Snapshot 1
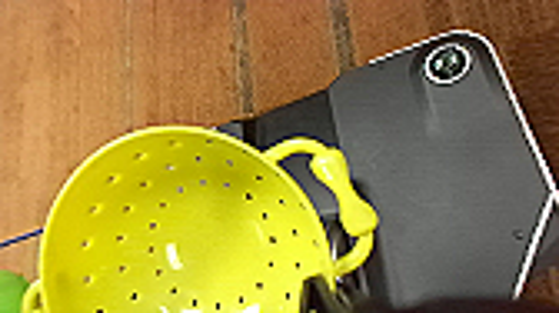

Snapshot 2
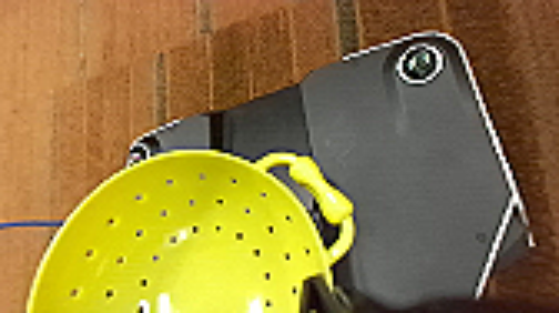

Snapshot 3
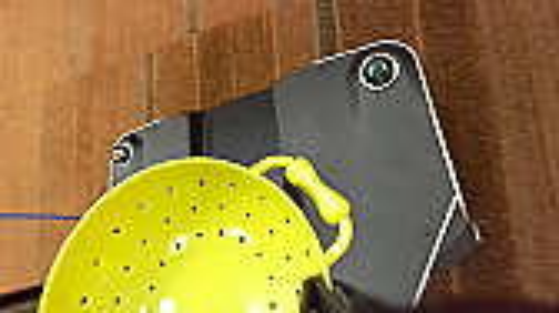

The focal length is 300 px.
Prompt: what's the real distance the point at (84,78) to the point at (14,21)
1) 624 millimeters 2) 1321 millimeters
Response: 1

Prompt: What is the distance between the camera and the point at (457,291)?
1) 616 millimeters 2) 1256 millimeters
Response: 1

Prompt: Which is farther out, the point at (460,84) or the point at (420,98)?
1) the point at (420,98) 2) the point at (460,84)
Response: 2

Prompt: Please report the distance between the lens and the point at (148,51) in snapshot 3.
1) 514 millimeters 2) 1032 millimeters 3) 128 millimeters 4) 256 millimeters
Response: 2

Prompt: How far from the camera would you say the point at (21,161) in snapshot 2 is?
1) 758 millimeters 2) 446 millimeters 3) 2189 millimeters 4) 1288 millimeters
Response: 4

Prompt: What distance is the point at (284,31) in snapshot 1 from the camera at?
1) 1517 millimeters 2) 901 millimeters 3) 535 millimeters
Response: 2

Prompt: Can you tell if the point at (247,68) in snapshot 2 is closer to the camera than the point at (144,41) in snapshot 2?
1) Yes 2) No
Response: 1

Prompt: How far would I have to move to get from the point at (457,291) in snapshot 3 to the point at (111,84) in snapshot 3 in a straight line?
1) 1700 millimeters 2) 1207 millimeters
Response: 2

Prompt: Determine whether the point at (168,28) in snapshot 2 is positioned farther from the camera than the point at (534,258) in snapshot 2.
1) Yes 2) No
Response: 1

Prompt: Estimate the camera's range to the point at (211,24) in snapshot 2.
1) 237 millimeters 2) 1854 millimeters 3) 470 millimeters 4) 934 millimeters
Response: 4

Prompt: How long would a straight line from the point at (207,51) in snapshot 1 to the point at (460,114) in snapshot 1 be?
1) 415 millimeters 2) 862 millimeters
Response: 2

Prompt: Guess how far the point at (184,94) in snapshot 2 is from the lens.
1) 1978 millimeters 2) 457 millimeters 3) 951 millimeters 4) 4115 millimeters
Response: 3

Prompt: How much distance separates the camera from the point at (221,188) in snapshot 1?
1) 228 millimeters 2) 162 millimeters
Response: 2

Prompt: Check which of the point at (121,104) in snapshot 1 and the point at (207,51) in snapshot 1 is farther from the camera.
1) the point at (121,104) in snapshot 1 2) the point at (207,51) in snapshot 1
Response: 1

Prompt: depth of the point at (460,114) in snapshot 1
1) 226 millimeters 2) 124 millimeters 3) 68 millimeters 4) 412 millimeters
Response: 4

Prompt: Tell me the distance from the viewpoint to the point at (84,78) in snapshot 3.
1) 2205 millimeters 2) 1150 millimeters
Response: 2

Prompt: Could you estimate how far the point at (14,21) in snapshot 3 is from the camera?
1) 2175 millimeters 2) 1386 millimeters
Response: 2

